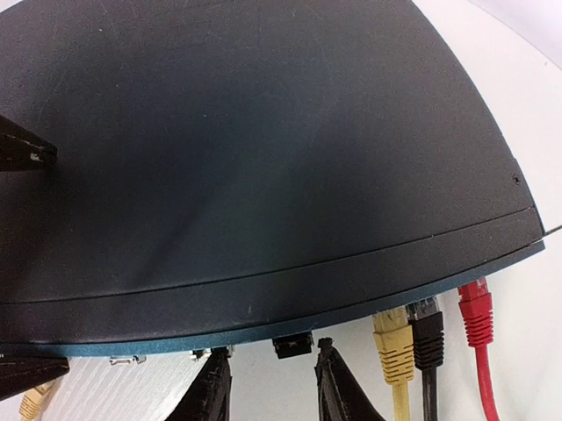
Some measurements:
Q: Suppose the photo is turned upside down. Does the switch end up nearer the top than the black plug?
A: no
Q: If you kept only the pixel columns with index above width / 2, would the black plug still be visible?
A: yes
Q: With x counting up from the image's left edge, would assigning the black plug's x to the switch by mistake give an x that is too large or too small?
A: too large
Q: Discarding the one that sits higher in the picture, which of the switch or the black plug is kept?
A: the black plug
